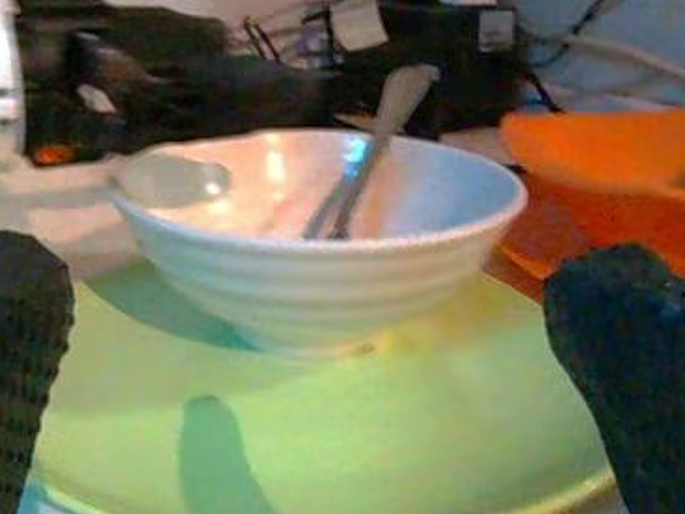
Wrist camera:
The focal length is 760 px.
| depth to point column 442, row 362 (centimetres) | 27.5 |
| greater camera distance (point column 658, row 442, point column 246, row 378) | point column 246, row 378 |
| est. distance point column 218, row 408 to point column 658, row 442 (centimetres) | 18.3 |
